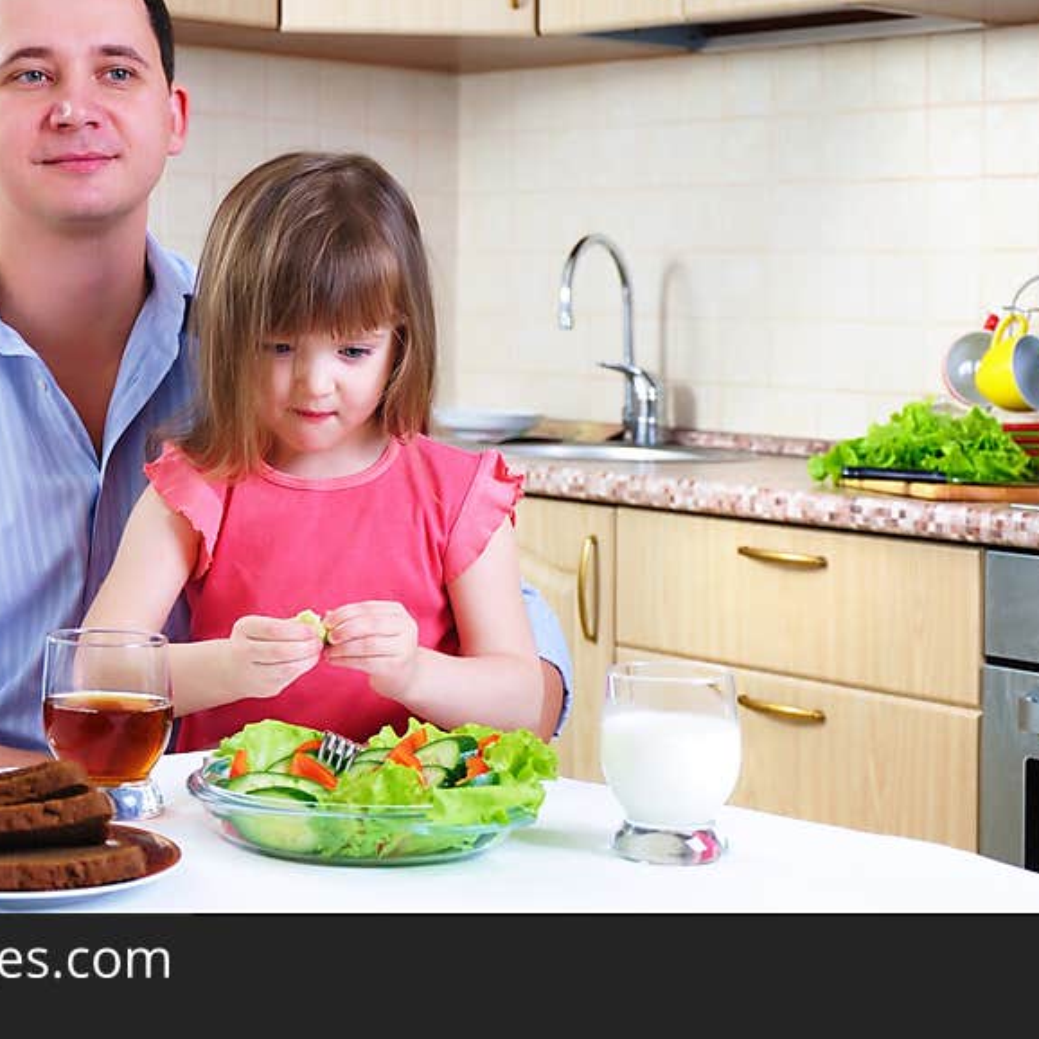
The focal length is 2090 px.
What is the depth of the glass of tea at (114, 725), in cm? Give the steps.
Opposite edges: (118, 630), (119, 820)
Physical size ~ 11.0 cm
Apparent size = sqrt((119 - 118)**2 + (820 - 630)**2) = 190 px
Distance = focal length * physical size / apparent size = 2090 * 11.0 / 190 = 121.0 cm
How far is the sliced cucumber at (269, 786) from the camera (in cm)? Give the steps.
Opposite edges: (226, 780), (325, 794)
Physical size ~ 5.7 cm
Apparent size = sqrt((325 - 226)**2 + (794 - 780)**2) = 100 px
Distance = focal length * physical size / apparent size = 2090 * 5.7 / 100 = 119.1 cm
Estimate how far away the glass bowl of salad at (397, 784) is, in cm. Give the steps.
Opposite edges: (188, 779), (557, 779)
Physical size ~ 20.6 cm
Apparent size = 557 - 188 = 369 px
Distance = focal length * physical size / apparent size = 2090 * 20.6 / 369 = 116.7 cm
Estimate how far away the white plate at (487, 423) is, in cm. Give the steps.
Opposite edges: (435, 419), (537, 423)
Physical size ~ 18.9 cm
Apparent size = sqrt((537 - 435)**2 + (423 - 419)**2) = 102 px
Distance = focal length * physical size / apparent size = 2090 * 18.9 / 102 = 387.3 cm
